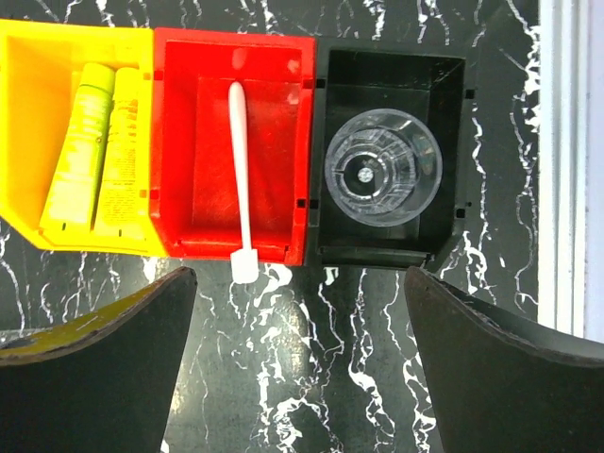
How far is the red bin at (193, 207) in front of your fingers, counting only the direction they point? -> Close to 165mm.
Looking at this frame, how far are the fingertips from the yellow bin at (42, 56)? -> 302mm, roughly.
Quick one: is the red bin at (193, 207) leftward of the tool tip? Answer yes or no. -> Yes.
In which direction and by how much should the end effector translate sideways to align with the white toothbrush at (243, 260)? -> Best guess: 50mm to the left.
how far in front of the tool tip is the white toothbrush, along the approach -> Around 100mm forward.
